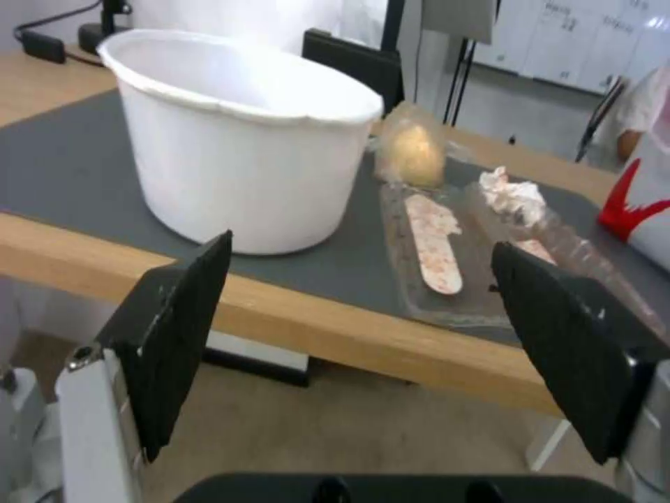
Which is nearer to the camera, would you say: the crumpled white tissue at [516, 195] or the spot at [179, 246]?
the spot at [179, 246]

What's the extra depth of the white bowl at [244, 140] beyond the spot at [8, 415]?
15.4 cm

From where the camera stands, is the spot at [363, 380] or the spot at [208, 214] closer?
the spot at [208, 214]

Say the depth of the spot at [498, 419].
126.8 cm

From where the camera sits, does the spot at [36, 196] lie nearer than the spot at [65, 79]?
yes

